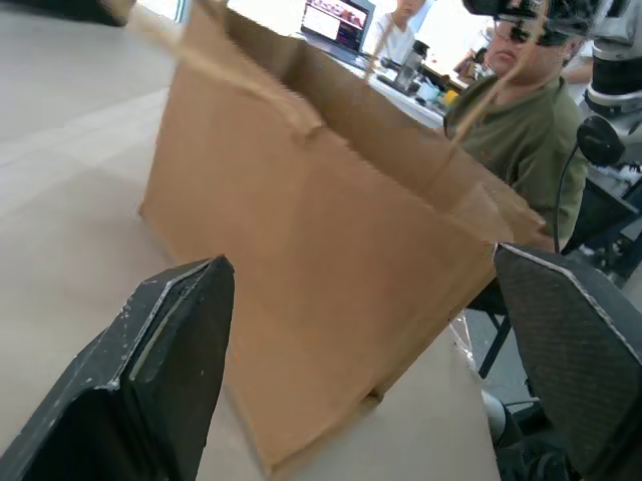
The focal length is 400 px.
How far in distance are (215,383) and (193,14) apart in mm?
179

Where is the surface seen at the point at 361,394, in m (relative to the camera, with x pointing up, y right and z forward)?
(-0.066, 0.018, 0.172)

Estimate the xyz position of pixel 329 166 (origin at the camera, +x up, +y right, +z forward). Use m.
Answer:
(0.029, 0.003, 0.151)

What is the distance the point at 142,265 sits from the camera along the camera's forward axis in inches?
10.03

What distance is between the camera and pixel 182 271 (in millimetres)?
81

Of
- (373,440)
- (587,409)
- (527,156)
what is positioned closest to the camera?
(587,409)

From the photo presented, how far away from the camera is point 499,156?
904 millimetres

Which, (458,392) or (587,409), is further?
(458,392)

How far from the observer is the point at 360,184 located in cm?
14.5

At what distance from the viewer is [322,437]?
0.679 ft

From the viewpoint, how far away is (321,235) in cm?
16.0

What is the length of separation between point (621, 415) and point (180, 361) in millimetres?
69

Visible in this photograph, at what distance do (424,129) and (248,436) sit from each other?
0.20 meters

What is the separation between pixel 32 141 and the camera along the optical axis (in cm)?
30.8

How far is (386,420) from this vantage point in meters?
0.24

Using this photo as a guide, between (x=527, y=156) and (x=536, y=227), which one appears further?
(x=527, y=156)

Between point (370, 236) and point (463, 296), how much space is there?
0.04 m

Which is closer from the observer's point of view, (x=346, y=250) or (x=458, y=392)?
(x=346, y=250)

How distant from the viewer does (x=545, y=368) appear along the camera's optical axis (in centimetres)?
7.8

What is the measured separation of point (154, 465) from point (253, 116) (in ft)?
0.47

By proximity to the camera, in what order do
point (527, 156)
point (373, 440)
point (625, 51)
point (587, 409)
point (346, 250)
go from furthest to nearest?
1. point (527, 156)
2. point (625, 51)
3. point (373, 440)
4. point (346, 250)
5. point (587, 409)

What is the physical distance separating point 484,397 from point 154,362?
303mm

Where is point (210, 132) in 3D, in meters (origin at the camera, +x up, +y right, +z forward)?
(0.055, -0.056, 0.199)
